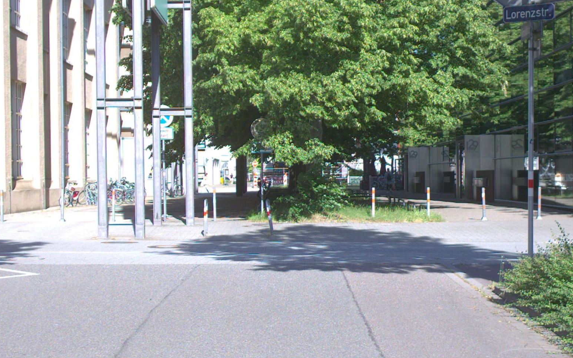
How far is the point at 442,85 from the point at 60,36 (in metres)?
23.2

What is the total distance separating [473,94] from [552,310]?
24507 millimetres

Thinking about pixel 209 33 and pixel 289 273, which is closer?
pixel 289 273

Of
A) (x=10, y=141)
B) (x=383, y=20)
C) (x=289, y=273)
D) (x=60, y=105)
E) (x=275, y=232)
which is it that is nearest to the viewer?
(x=289, y=273)

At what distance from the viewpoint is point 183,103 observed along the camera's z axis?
36943mm

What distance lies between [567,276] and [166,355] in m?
4.10

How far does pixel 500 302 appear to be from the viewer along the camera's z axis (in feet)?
45.1

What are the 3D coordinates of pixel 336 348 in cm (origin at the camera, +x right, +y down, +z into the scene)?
(42, 141, 1056)

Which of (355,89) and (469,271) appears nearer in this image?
(469,271)

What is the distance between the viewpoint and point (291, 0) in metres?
31.1

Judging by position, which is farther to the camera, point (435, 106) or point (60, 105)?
point (60, 105)

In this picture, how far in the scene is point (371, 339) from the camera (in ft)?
35.9

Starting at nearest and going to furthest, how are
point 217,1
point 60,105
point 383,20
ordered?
point 383,20
point 217,1
point 60,105

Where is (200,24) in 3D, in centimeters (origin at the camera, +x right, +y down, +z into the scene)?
(-226, -402, 3325)

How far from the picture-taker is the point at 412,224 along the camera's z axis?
108 feet

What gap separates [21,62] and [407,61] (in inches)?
577

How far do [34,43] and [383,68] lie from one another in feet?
61.0

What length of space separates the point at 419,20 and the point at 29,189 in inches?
651

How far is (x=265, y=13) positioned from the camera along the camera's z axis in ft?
107

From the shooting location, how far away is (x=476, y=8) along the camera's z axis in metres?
36.6

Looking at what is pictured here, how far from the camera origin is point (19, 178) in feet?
137

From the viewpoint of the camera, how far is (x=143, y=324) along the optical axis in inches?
473

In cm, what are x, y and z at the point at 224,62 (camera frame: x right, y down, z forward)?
(-177, -331, 3645)
